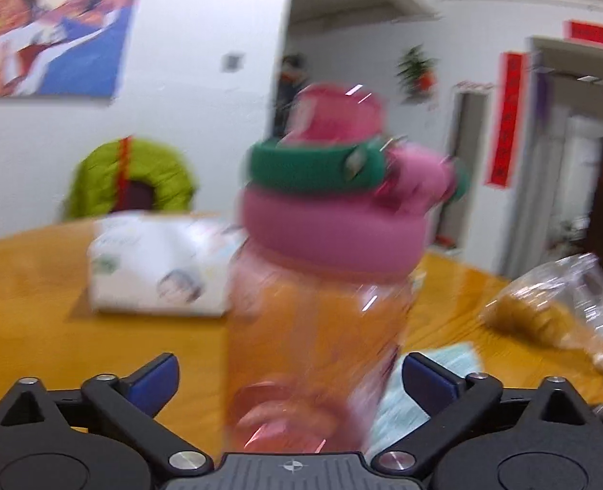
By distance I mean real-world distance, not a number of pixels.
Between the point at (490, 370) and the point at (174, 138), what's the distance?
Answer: about 1.614m
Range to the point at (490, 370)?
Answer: about 0.305m
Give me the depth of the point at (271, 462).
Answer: about 0.057m
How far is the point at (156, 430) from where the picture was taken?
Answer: about 0.066m
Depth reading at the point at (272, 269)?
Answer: about 0.109m
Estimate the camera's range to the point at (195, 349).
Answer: about 0.279m
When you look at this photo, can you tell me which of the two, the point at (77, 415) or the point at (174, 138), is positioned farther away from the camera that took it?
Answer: the point at (174, 138)
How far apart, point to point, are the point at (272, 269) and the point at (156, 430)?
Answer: about 0.058m
